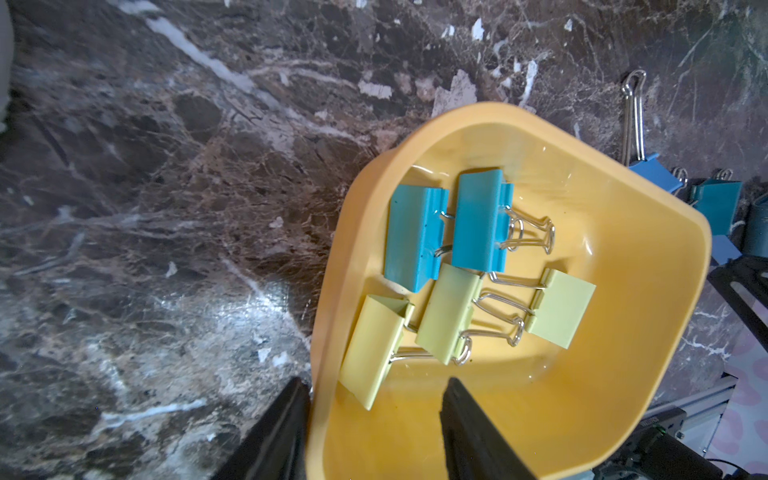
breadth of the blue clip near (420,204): 0.03 m
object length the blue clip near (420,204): 0.05 m
